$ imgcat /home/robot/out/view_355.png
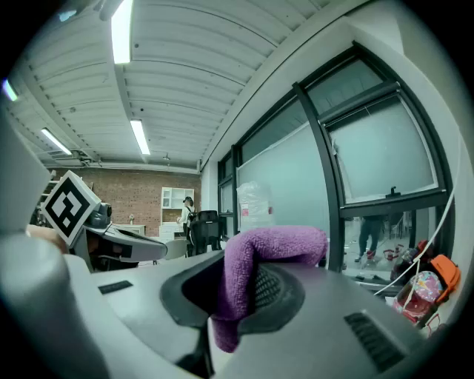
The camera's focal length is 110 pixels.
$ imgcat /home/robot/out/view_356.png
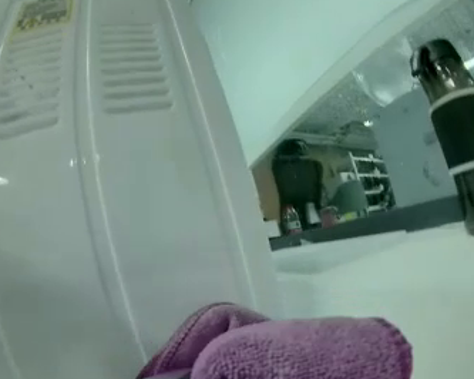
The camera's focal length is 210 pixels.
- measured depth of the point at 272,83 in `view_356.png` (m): 0.75
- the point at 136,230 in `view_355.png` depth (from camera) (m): 2.31
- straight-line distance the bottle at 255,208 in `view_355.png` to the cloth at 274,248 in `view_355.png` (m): 0.72
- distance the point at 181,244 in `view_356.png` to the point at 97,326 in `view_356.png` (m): 0.07
